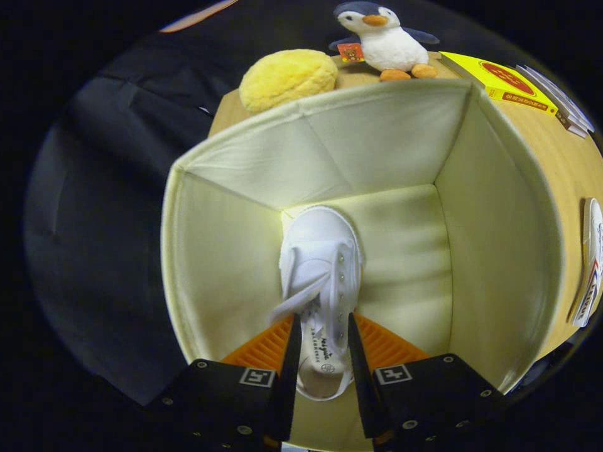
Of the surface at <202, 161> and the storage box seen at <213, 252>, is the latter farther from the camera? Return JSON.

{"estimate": true}

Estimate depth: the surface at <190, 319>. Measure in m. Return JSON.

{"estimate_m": 0.107}

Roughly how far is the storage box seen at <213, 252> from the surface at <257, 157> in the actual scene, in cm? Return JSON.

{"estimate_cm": 8.0}

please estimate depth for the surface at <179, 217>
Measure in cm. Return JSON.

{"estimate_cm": 11.6}

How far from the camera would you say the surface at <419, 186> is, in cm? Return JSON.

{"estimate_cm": 18.9}

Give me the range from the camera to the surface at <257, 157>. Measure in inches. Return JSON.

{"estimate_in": 4.8}

